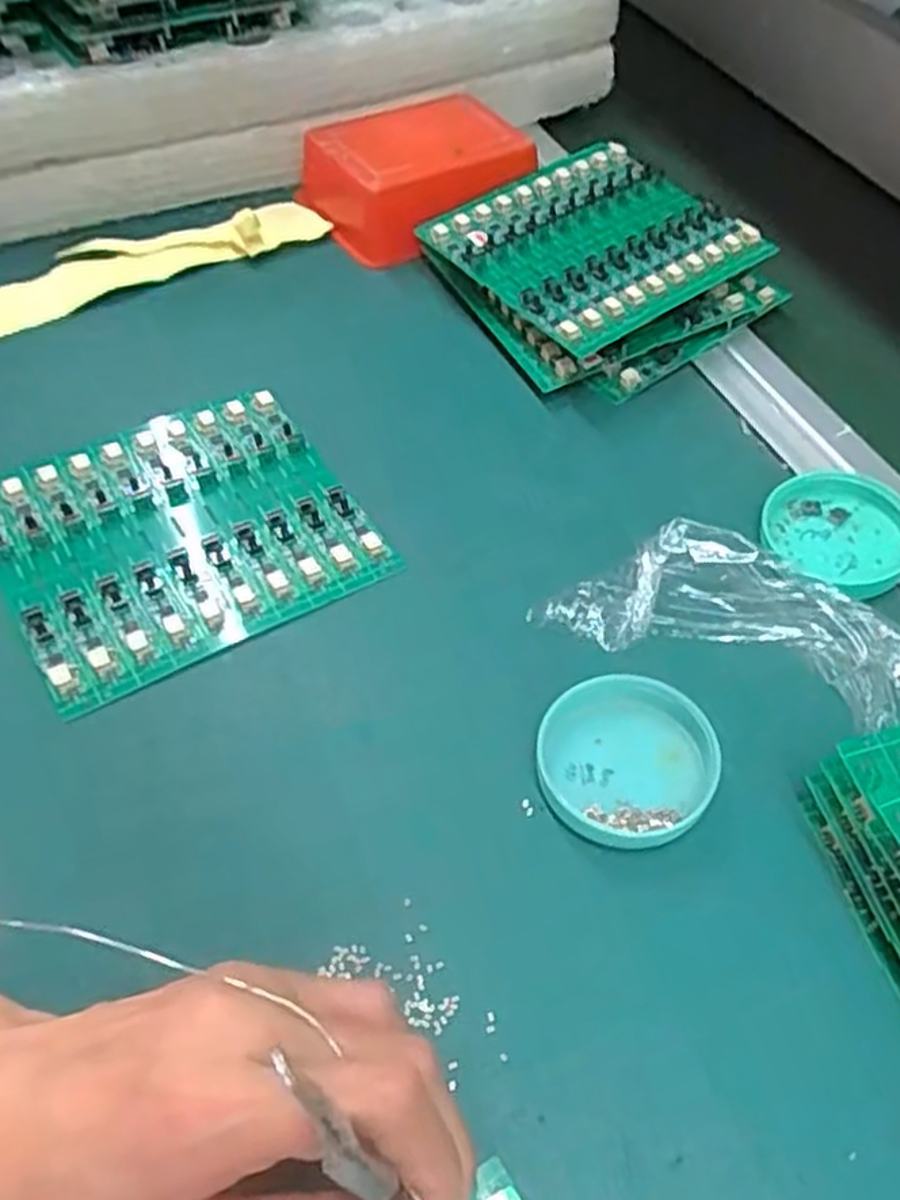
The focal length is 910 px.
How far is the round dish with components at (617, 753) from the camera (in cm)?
32.9
